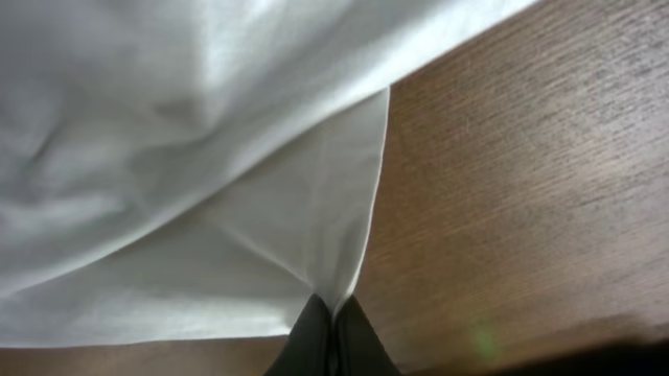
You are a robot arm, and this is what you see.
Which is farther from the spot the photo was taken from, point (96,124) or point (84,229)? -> Point (84,229)
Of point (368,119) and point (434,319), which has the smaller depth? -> Point (368,119)
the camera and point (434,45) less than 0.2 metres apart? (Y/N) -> Y
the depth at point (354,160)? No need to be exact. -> 0.15 metres
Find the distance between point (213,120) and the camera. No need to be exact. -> 0.15 metres
